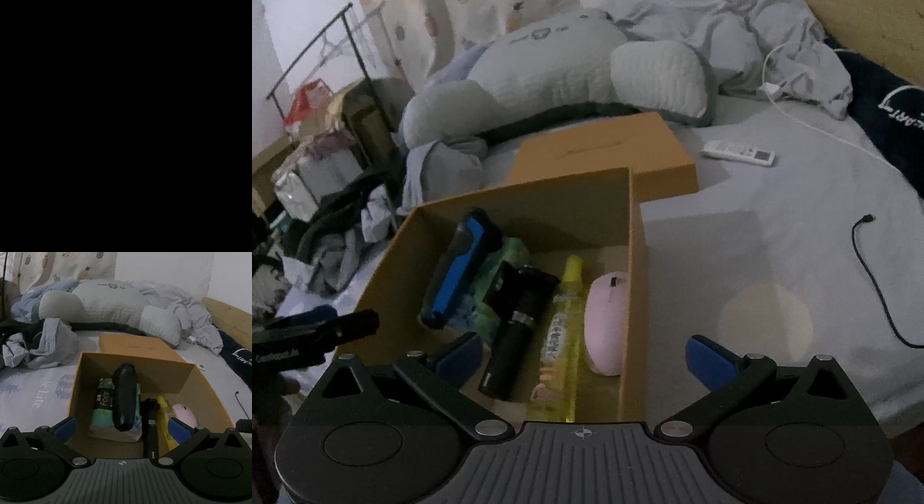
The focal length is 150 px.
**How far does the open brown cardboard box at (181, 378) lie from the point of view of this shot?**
38.8 centimeters

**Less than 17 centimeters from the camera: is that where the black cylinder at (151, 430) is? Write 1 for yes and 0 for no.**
0

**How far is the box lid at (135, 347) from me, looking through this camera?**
54.3 centimeters

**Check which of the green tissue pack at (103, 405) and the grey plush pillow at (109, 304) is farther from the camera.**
the grey plush pillow

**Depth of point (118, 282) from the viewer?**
75.6 centimeters

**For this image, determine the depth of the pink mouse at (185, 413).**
33.2 centimeters

